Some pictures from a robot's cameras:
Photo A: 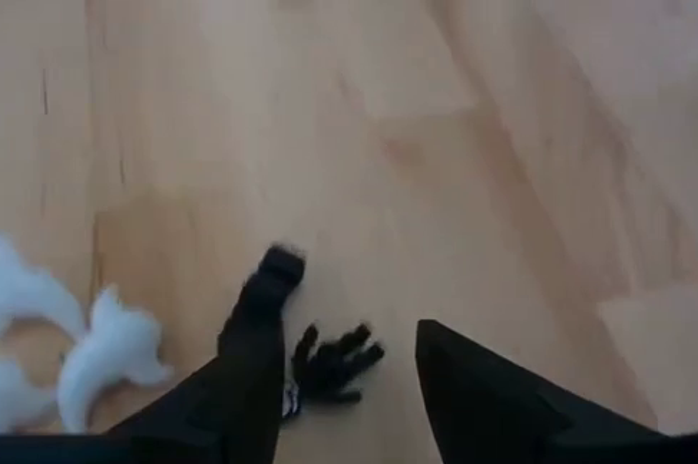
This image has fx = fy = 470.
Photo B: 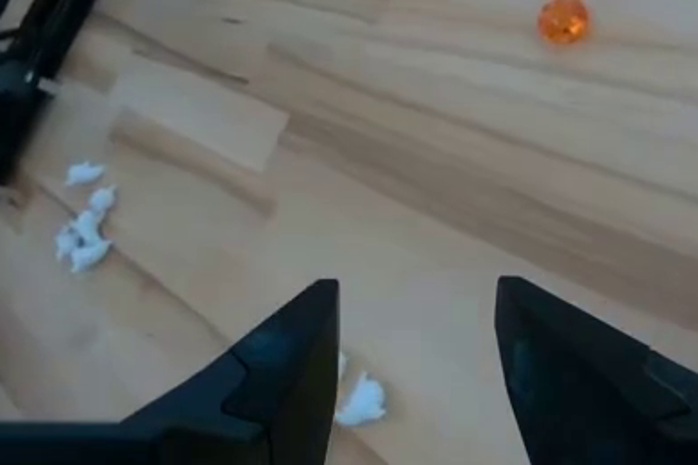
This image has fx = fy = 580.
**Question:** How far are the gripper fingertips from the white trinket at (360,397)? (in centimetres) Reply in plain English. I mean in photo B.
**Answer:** The gap between the jaw tips and the white trinket at (360,397) is about 17.6 centimetres.

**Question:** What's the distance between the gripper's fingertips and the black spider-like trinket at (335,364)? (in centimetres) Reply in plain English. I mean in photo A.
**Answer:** Distance from the fingertips to the black spider-like trinket at (335,364): 1.5 centimetres.

